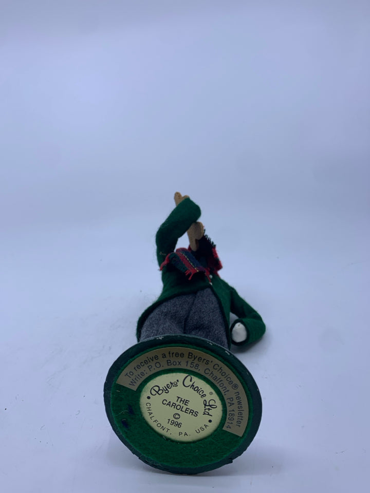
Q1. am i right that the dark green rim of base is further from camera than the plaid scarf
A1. no

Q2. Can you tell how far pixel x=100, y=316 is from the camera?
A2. 66.6 centimeters

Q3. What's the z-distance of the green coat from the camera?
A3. 62.7 centimeters

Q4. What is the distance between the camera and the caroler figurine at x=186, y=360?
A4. 45.1 centimeters

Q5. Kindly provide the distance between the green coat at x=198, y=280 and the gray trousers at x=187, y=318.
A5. 5.0 centimeters

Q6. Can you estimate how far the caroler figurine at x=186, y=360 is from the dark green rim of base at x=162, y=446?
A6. 6.8 centimeters

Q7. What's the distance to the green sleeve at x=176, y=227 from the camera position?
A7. 61.8 centimeters

